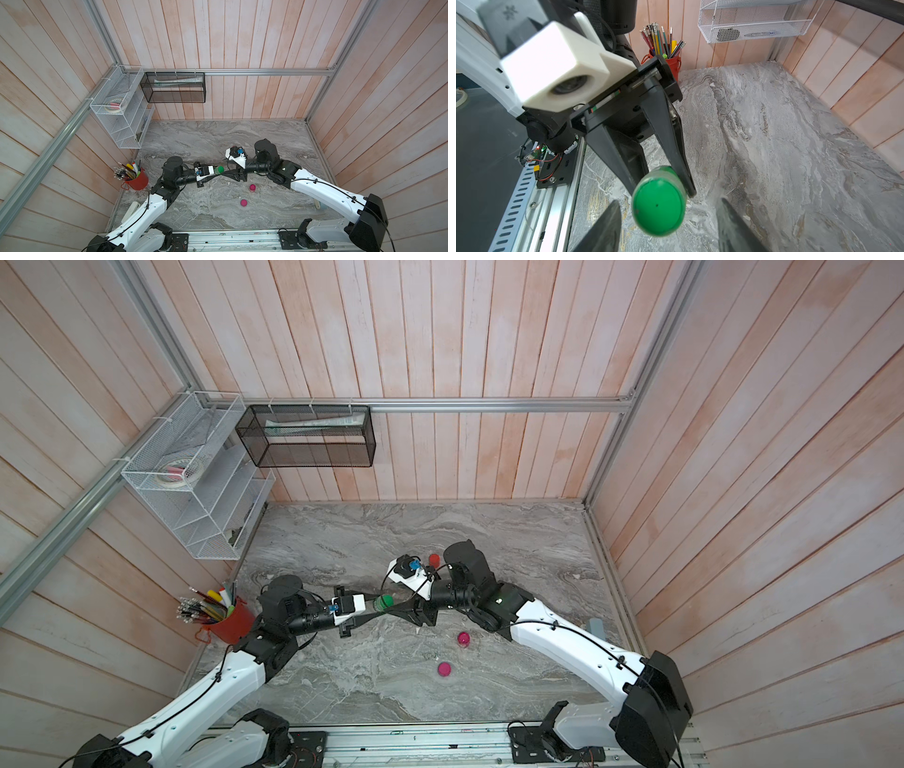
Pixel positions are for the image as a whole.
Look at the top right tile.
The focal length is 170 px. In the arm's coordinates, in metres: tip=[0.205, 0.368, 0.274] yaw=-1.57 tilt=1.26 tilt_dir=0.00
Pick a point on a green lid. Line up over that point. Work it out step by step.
Green lid: at (658, 208)
Where the gripper would land: (671, 209)
Gap right in the image ≈ -0.007 m
Gap up in the image ≈ 0.000 m
Image right, in the arm's axes = (cos(yaw), sin(yaw)) = (cos(-1.57), sin(-1.57)) = (0.001, -1.000)
Image up, in the arm's axes = (-sin(yaw), cos(yaw)) = (1.000, 0.001)
Move = gap right × image right + gap up × image up = -0.007 × (0.001, -1.000) + 0.000 × (1.000, 0.001) = (0.000, 0.007) m
Goal = tip + move = (0.205, 0.368) + (0.000, 0.007) = (0.205, 0.375) m
Distance to move = √(0.000² + 0.007²) = 0.007 m
Lined up already (within 0.02 m)? 0.007 < 0.02, so yes
